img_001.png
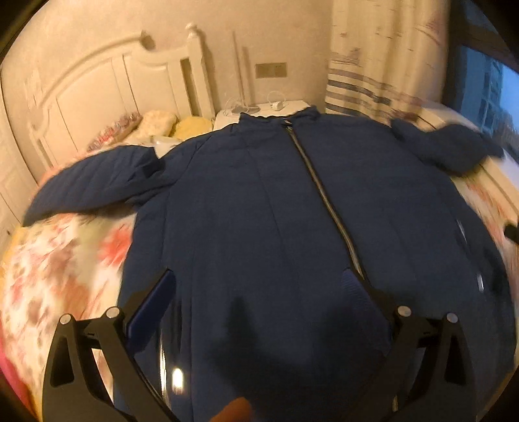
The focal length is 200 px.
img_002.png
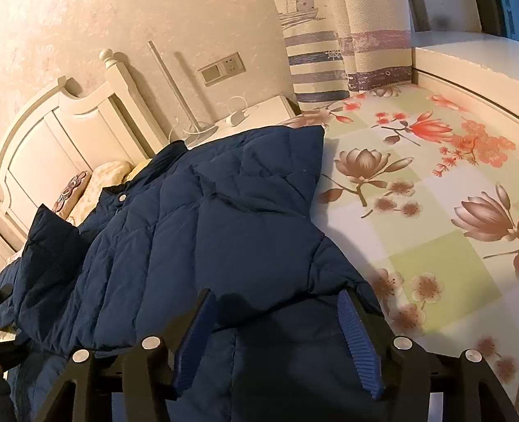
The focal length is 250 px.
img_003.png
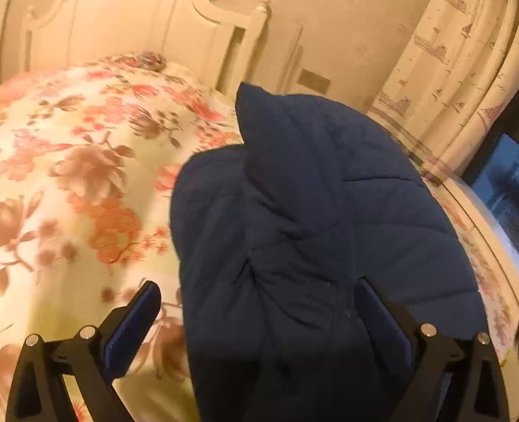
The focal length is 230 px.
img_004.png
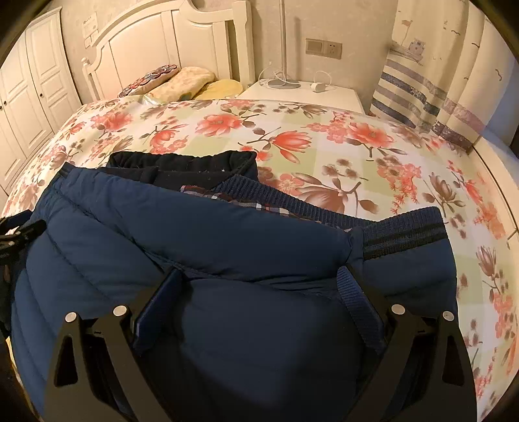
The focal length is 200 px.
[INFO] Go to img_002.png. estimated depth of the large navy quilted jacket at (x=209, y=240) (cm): 17
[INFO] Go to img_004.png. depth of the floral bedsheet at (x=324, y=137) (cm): 25
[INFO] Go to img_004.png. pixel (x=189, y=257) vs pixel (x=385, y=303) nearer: pixel (x=385, y=303)
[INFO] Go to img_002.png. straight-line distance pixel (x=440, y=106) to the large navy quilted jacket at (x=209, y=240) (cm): 31
